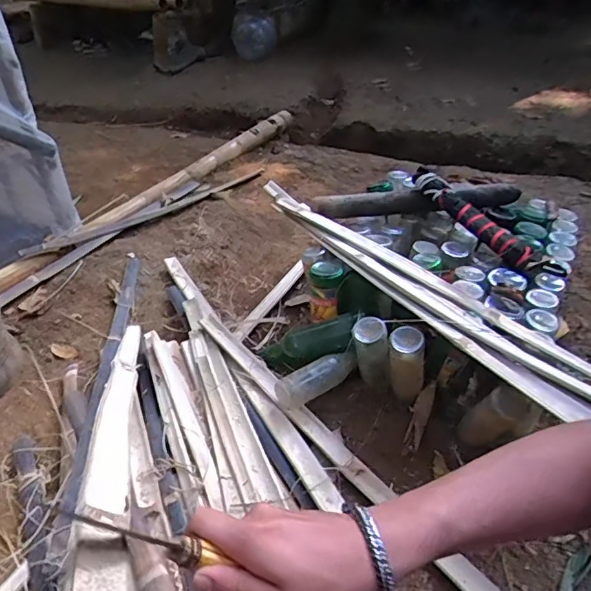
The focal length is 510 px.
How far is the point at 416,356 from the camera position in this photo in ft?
2.818

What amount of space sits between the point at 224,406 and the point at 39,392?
40.4 cm

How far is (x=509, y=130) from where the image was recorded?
250.6cm

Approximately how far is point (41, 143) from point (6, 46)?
0.901 feet

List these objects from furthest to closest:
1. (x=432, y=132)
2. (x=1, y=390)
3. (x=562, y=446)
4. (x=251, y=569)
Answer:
(x=432, y=132) → (x=1, y=390) → (x=562, y=446) → (x=251, y=569)

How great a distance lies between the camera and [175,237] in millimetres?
1576

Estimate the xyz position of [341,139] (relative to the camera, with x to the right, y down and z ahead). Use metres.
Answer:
(0.238, -0.811, 2.668)

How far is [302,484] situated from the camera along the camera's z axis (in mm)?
827

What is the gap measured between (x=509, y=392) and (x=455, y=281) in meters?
0.285

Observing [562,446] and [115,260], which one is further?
[115,260]

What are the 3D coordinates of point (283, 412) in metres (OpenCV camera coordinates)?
(-0.022, 0.218, 0.951)

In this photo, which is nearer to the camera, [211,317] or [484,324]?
[484,324]

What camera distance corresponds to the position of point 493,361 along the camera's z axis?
2.565 feet

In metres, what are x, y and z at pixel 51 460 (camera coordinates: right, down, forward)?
(-0.445, 0.301, 0.932)

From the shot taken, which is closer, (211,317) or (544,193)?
(211,317)

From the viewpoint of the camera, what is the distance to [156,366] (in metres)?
1.054

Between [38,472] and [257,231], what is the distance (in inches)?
37.55

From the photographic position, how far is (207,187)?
1833 mm

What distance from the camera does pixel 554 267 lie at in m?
1.024

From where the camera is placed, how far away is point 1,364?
3.382ft

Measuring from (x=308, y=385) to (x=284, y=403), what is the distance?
0.194ft

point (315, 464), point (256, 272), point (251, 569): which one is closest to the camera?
point (251, 569)

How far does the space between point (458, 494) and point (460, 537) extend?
0.029 meters
